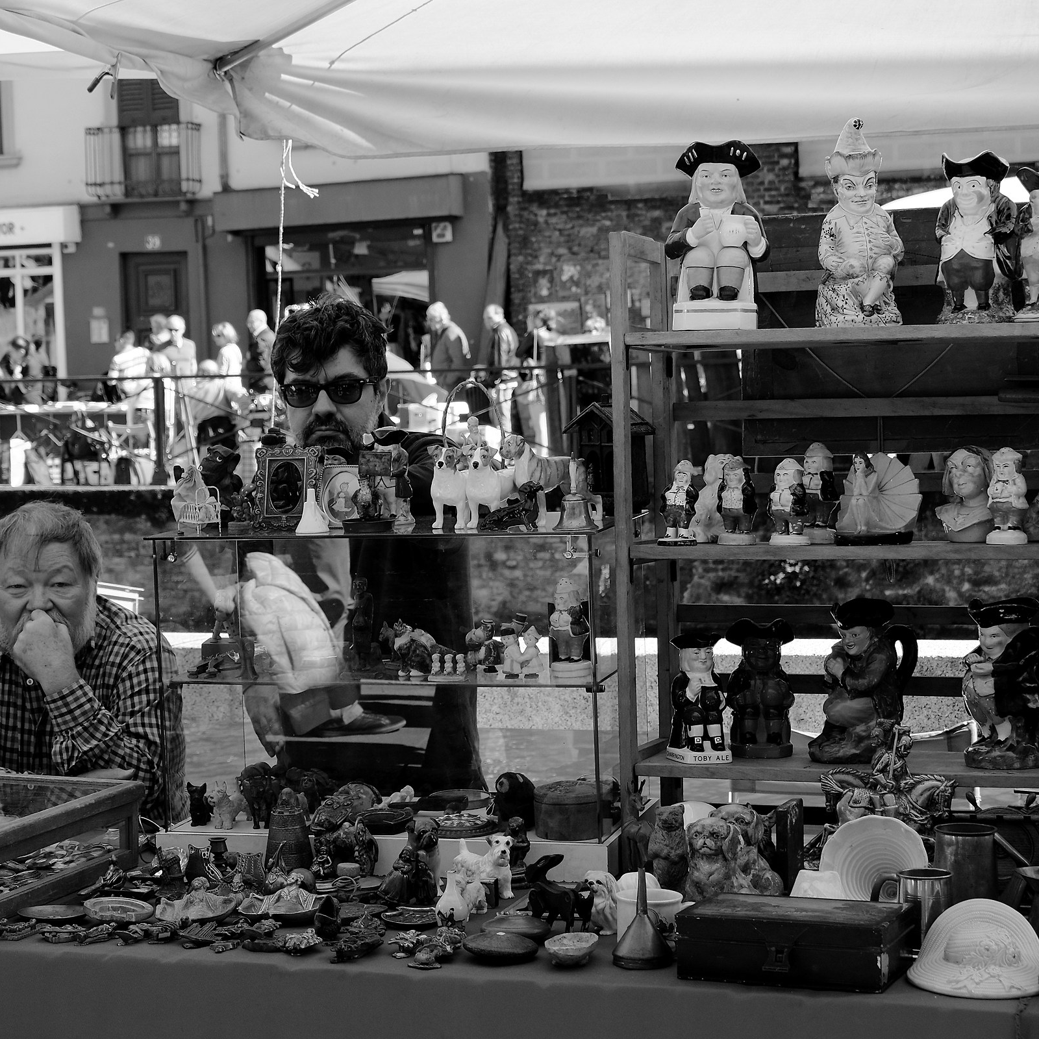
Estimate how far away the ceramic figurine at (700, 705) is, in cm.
359.1
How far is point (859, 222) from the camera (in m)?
3.53
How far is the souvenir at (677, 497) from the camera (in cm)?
355.1
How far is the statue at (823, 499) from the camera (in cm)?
374.7
